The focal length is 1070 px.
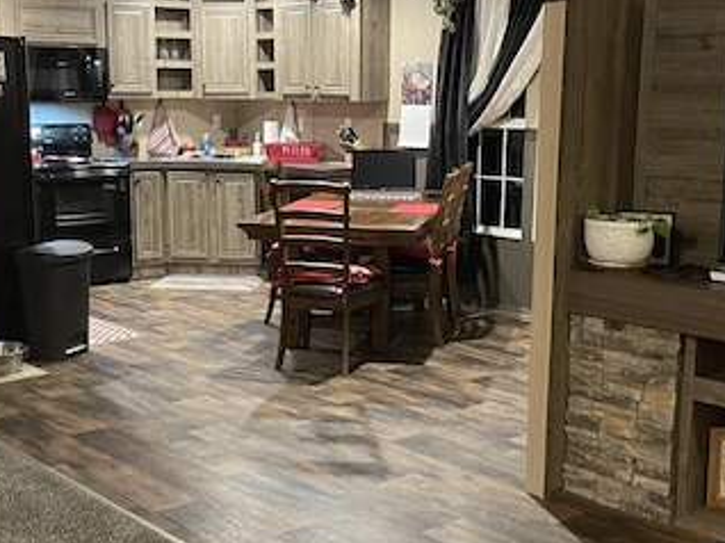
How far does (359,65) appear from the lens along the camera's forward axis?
794cm

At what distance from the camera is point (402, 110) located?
801 centimetres

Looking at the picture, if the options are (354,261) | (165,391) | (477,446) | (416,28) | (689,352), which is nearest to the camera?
(689,352)

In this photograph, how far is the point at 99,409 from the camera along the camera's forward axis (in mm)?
5011

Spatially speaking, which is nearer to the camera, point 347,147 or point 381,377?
point 381,377

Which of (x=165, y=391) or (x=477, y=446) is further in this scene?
(x=165, y=391)

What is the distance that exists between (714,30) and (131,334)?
409 centimetres

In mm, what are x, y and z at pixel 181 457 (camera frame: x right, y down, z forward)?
(-738, 758, 4336)

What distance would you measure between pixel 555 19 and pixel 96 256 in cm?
521

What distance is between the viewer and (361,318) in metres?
6.71

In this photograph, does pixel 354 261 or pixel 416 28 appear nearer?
pixel 354 261

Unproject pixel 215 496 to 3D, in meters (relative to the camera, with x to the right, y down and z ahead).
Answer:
(-0.54, 0.83, 3.91)

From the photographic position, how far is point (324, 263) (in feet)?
19.0

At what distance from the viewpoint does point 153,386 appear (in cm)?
540

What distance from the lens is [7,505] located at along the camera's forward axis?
12.4 feet

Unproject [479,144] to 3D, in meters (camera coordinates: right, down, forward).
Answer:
(0.81, -0.87, 7.39)

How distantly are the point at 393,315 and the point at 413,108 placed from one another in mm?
1734

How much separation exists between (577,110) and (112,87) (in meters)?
5.52

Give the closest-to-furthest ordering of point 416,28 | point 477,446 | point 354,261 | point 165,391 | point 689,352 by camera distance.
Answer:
point 689,352 → point 477,446 → point 165,391 → point 354,261 → point 416,28

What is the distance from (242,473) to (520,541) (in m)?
1.19

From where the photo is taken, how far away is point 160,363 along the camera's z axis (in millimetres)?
5860

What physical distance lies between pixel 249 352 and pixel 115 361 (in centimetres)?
75

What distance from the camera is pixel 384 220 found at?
6088 mm
